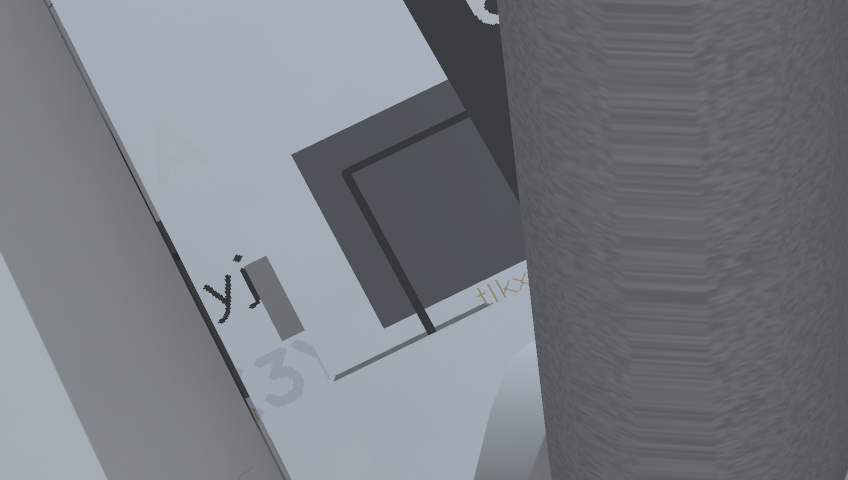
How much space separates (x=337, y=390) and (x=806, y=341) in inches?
11.47

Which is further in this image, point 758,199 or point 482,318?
point 482,318

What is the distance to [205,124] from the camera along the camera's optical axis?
749mm

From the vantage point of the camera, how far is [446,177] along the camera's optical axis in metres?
0.733

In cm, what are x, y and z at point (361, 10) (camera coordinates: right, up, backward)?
(-1.4, 5.1, -75.7)

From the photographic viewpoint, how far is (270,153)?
0.743 meters

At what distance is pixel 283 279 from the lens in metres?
0.727

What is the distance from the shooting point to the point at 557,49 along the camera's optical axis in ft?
1.274

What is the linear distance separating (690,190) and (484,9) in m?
0.357

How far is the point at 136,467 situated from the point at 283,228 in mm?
60

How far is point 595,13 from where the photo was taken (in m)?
0.379

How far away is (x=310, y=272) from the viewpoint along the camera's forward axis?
28.62 inches

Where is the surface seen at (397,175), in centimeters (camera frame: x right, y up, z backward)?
(-0.6, 1.4, -73.5)

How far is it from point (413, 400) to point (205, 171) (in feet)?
0.244

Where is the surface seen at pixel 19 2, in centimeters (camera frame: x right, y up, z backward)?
(-9.4, 5.5, -79.3)

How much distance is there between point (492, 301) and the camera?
71.7 centimetres

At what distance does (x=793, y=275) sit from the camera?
41.7cm

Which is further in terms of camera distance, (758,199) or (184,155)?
(184,155)

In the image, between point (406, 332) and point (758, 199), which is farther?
point (406, 332)

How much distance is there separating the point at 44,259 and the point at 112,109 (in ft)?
0.121

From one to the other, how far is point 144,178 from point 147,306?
0.028 metres
